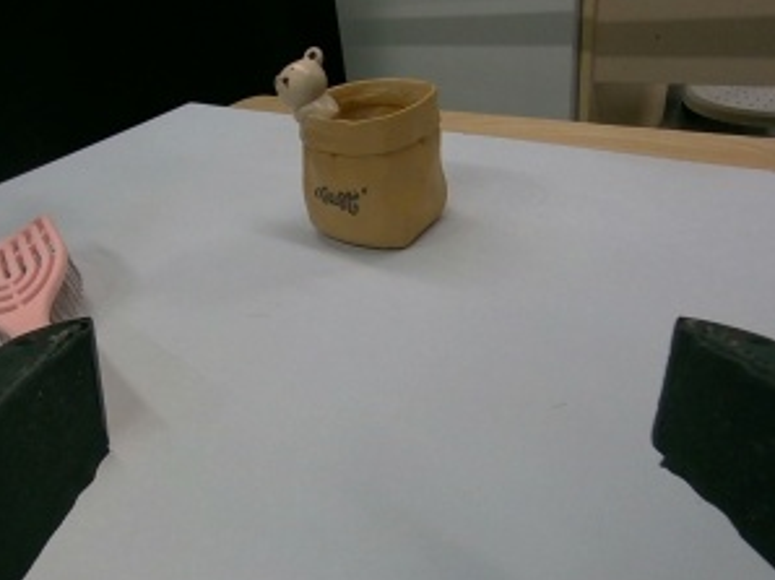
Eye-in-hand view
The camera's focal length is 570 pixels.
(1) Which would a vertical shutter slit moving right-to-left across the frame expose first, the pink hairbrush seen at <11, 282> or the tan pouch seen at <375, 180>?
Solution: The tan pouch
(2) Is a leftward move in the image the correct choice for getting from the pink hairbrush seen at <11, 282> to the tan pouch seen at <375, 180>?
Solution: No
